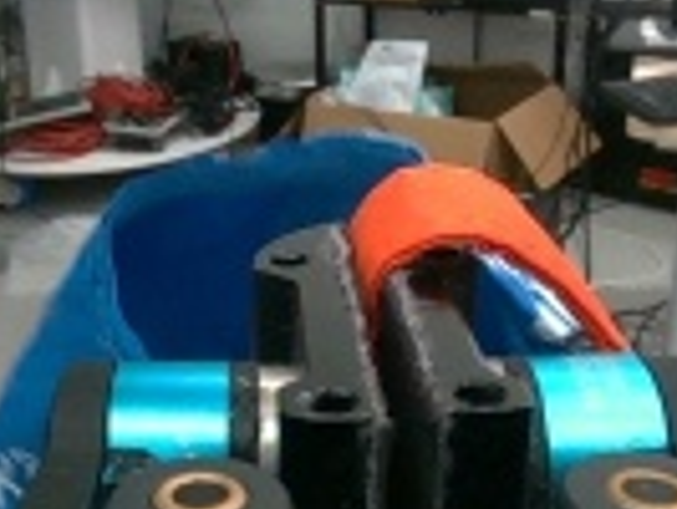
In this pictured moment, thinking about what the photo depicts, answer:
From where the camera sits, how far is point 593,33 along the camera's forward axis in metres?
2.82

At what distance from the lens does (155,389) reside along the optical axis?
8.8cm

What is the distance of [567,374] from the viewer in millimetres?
89

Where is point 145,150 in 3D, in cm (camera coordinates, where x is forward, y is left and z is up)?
(295.1, 52.5, 28.1)

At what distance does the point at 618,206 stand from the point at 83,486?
290.8 centimetres

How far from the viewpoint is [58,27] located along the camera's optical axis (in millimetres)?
3039

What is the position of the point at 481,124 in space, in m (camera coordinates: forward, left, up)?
(2.581, -0.318, 0.297)

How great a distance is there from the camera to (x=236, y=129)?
3.12 meters

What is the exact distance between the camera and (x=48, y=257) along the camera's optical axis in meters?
2.55

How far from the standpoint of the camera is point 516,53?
3.06m

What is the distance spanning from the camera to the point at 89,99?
9.837 ft

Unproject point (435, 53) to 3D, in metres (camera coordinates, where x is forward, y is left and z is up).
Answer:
(3.191, -0.265, 0.570)

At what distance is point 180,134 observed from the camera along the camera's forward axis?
9.885 ft

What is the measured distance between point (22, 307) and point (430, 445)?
2.33 m

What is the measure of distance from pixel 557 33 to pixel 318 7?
0.72 m
